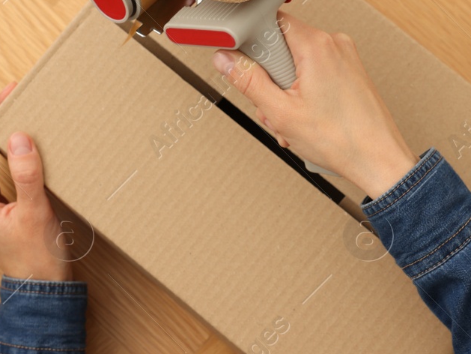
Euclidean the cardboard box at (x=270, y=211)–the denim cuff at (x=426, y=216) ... 0.11 metres
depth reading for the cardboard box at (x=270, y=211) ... 0.75 metres
